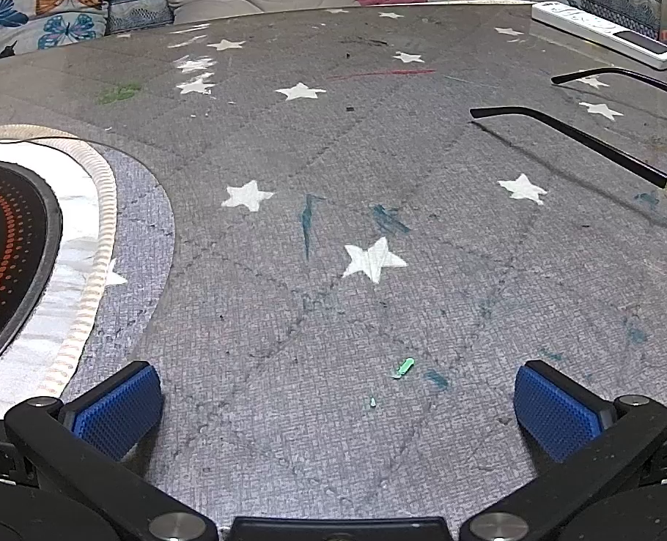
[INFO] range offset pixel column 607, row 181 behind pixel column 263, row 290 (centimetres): 5
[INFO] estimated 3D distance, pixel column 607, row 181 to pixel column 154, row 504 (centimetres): 24
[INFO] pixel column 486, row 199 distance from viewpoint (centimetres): 22
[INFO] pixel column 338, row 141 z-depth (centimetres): 27
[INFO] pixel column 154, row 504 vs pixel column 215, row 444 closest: pixel column 154, row 504
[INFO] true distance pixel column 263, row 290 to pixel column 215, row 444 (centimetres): 6
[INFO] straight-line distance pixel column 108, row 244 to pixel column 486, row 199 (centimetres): 16
